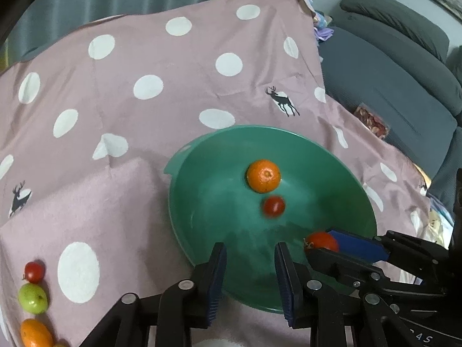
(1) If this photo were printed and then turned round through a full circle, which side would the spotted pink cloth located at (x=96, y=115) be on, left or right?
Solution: Left
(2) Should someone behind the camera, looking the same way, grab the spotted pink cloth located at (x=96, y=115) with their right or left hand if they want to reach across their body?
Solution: Right
